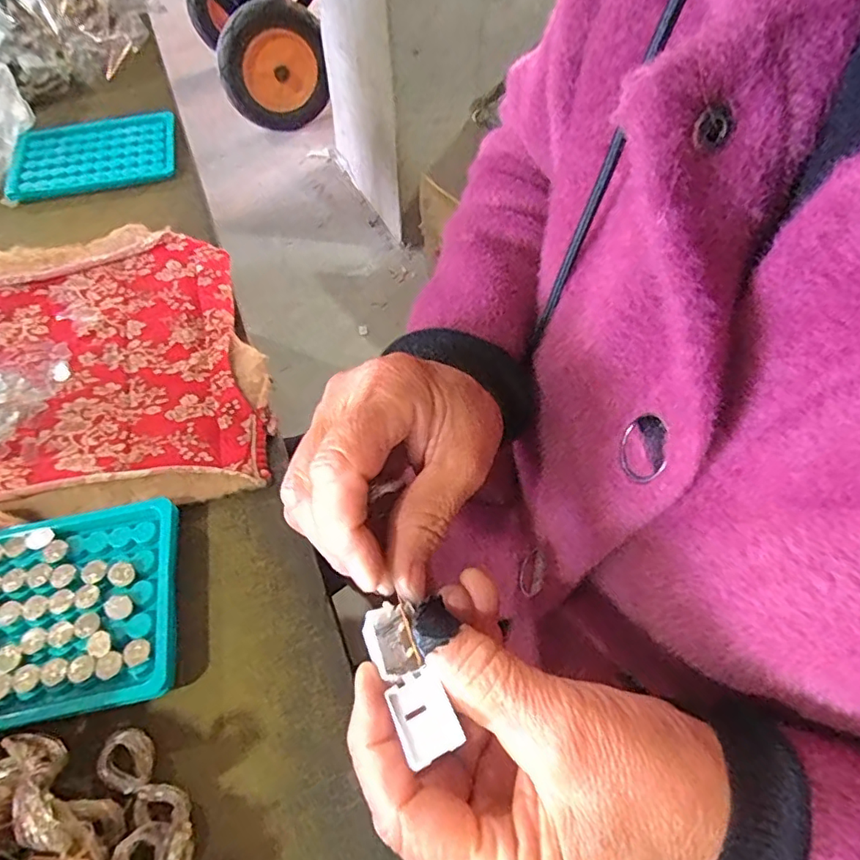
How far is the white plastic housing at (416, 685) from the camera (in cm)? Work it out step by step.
Edges: (383, 602), (438, 758)
Physical span ≈ 5.9 cm
Span in pixels = sqrt((438 - 383)^2 + (758 - 602)^2) = 165 px
Focal length ≈ 560 px
Depth = focal length * physical span / span in pixels = 560 * 5.9 / 165 = 20.0 cm
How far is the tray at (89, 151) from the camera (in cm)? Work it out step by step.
Edges: (7, 170), (175, 144)
Physical span ≈ 14.5 cm
Span in pixels = sqrt((175 - 7)^2 + (170 - 144)^2) = 170 px
Depth = focal length * physical span / span in pixels = 560 * 14.5 / 170 = 47.8 cm
